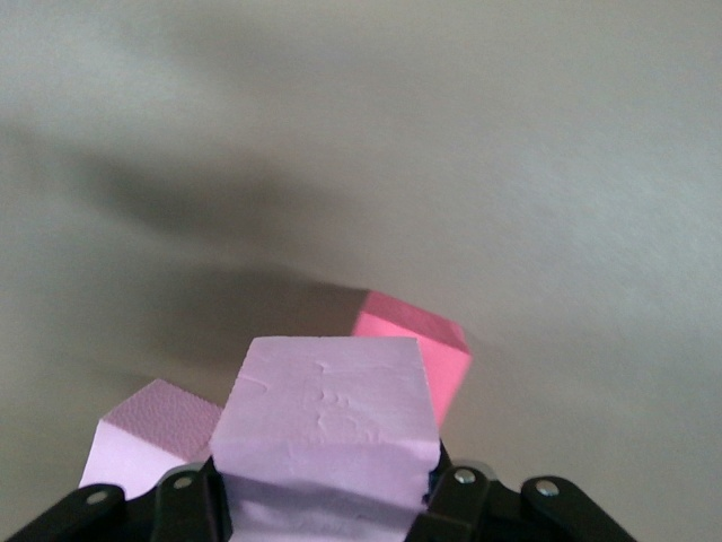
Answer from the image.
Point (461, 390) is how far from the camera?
Point (461, 390) sits about 28.2 centimeters away.
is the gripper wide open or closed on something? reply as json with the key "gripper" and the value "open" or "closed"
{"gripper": "closed"}
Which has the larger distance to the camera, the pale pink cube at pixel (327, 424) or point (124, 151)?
Point (124, 151) lies farther out.
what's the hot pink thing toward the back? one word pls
block
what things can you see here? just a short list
three foam blocks, black gripper fingers, plain grey surface
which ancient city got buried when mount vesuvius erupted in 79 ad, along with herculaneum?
pompeii
